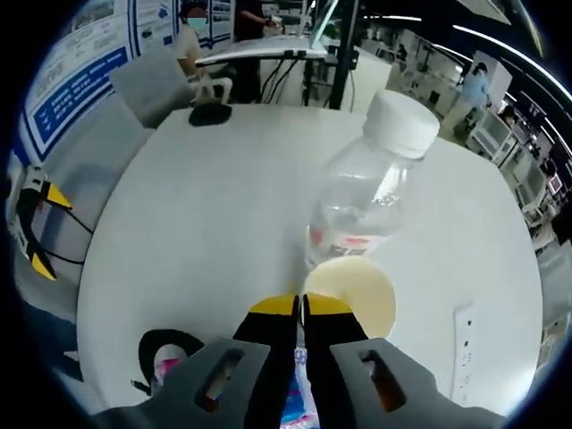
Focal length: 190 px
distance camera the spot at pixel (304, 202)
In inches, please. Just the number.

9.7

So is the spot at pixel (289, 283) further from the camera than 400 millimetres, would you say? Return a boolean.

false

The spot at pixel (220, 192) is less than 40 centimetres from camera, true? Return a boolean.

true

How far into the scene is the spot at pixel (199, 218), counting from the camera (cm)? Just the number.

21.9

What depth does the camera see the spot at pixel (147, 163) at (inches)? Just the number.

10.6

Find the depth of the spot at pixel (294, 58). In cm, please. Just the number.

27.0

